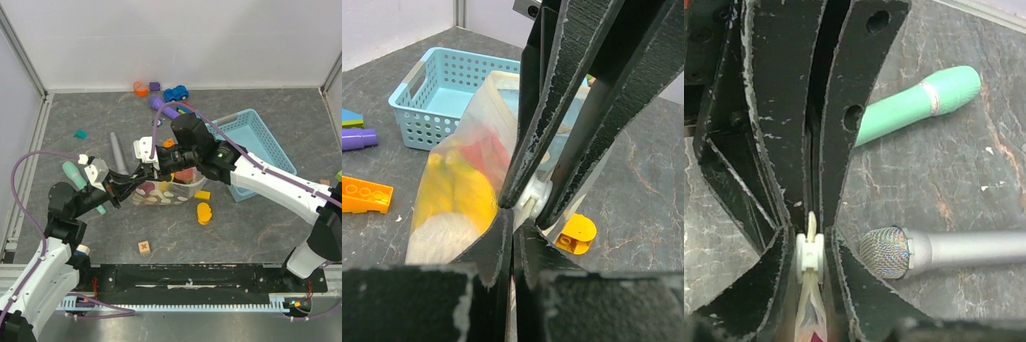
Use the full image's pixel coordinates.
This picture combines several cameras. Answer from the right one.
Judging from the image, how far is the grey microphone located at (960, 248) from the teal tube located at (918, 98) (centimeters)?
roughly 15.4 cm
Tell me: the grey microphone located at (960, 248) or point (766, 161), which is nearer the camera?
point (766, 161)
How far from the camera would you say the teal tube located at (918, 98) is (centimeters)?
roughly 46.6 cm
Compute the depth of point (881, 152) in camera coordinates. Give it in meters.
roughly 0.468 m
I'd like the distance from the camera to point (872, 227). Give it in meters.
roughly 0.435 m
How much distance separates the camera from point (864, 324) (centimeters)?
roughly 7.2 cm
